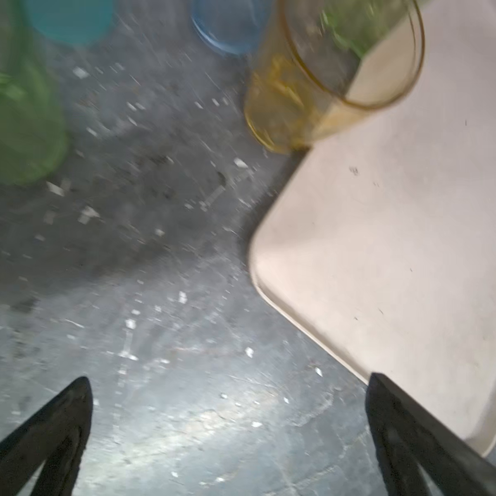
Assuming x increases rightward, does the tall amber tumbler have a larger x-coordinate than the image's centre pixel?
Yes.

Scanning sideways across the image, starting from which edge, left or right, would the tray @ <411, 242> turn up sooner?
Right.

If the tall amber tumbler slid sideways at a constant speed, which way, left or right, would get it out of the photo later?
Left.

